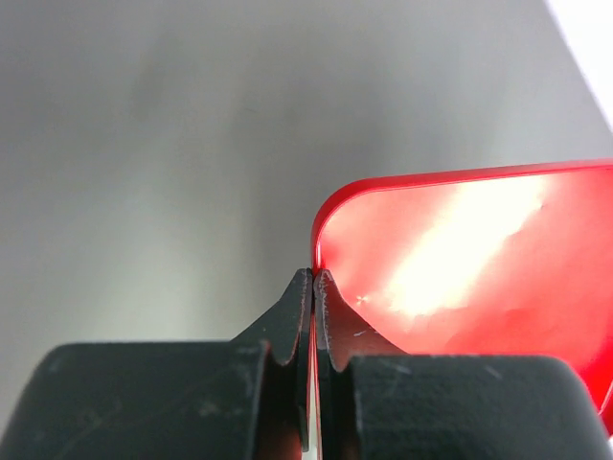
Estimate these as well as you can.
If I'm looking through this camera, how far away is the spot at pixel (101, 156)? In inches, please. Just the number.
7
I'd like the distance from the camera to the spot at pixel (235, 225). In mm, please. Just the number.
231
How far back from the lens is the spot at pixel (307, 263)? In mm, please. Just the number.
273
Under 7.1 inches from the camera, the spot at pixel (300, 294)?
yes
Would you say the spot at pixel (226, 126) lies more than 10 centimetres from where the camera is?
yes
